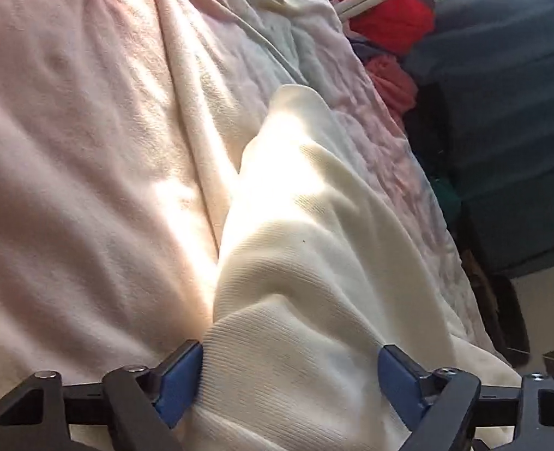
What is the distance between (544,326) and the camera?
1.731m

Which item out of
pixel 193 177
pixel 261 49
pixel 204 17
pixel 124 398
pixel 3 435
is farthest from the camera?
pixel 261 49

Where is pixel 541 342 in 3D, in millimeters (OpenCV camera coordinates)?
(1332, 569, 1673)

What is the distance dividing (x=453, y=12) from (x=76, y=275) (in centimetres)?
174.8

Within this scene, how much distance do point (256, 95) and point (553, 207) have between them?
212.1cm

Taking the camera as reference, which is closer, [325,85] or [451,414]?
[451,414]

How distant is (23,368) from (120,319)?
47 mm

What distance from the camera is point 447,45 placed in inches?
59.05

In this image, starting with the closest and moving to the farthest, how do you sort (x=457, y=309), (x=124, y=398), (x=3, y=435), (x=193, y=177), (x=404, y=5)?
(x=3, y=435), (x=124, y=398), (x=193, y=177), (x=457, y=309), (x=404, y=5)

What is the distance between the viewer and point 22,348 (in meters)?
0.112

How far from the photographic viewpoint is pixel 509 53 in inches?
57.15

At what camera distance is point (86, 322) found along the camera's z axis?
0.136 metres

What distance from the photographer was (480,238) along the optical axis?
205.4 cm

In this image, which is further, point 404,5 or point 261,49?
point 404,5

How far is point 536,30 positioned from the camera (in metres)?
1.347

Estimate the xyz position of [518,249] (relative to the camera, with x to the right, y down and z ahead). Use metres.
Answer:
(1.381, 0.118, 2.031)

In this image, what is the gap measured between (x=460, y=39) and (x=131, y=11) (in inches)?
65.24

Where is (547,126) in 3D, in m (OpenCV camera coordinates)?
(1.277, -0.499, 1.585)

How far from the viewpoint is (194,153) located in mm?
225

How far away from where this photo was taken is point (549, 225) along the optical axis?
1.891 metres

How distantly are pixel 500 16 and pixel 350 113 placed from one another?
1363mm

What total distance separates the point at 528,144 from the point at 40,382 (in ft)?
6.807

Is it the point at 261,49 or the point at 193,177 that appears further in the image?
the point at 261,49
